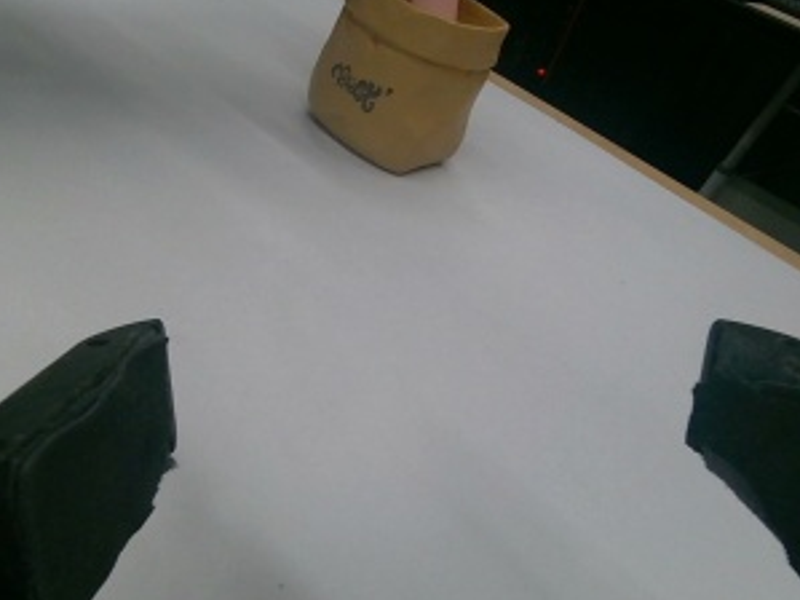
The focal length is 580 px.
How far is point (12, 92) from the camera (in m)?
0.245
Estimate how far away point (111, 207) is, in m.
0.209
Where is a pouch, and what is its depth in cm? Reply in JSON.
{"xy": [408, 76], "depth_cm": 26.3}
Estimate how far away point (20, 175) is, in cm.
20.7
